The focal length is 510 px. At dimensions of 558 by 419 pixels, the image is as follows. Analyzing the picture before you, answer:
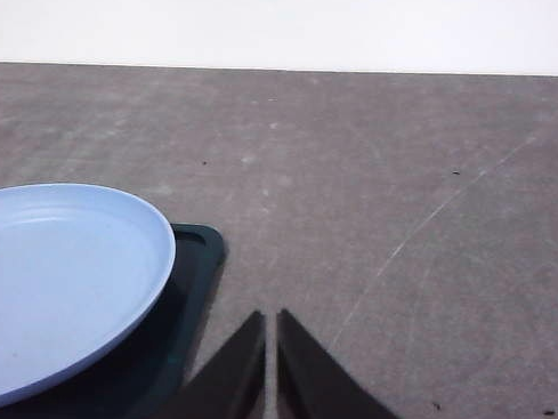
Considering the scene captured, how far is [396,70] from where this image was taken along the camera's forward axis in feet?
2.310

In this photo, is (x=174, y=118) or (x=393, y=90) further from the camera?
(x=393, y=90)

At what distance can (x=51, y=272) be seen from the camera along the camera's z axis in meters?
0.328

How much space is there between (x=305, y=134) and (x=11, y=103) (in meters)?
0.352

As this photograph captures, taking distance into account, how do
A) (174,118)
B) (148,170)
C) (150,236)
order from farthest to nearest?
(174,118)
(148,170)
(150,236)

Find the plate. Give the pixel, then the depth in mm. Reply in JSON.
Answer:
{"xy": [64, 284], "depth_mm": 318}

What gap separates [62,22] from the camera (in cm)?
71.1

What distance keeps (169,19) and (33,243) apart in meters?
0.445

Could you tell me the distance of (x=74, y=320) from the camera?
29.3cm

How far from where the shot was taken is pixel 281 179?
450mm

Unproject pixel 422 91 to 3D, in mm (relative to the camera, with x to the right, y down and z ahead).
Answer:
(178, -146, 644)

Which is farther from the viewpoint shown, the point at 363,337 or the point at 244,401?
the point at 363,337

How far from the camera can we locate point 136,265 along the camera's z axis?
33.0cm

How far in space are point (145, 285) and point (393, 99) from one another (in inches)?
16.44

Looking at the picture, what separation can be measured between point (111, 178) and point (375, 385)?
29.4 centimetres

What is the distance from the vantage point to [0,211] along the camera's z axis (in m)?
0.366

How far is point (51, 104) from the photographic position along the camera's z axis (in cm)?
60.0

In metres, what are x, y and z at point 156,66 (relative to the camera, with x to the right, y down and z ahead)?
(-0.174, -0.203, 0.730)
